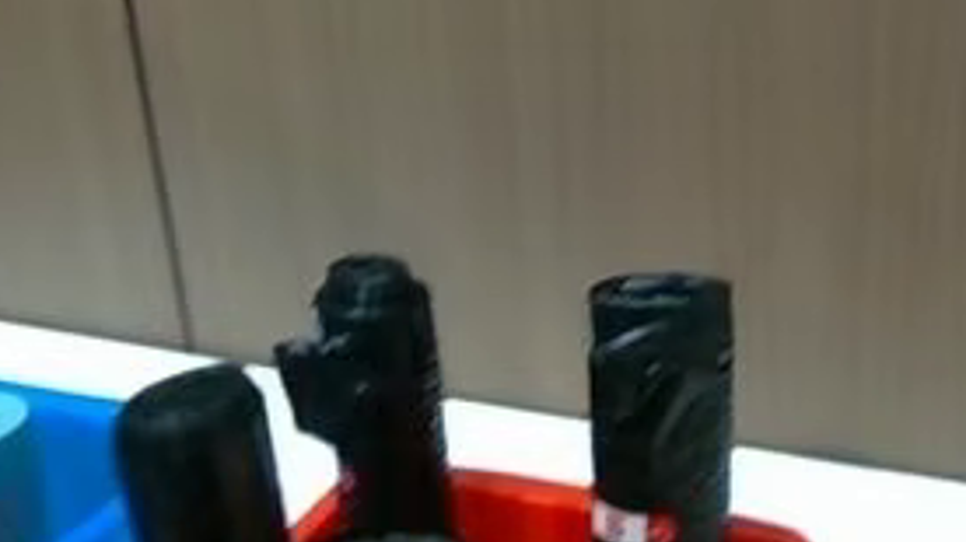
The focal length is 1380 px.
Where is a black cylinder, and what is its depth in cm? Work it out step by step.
Position in the image: (663, 330)
Opposite edges: (596, 521), (726, 521)
Size in pixels = 726 - 596 = 130 px
Physical size: about 4.1 cm
Depth = focal length * physical size / size in pixels = 1380 * 4.1 / 130 = 43.5 cm
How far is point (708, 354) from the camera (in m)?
0.422
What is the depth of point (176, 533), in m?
0.363
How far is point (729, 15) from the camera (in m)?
0.582
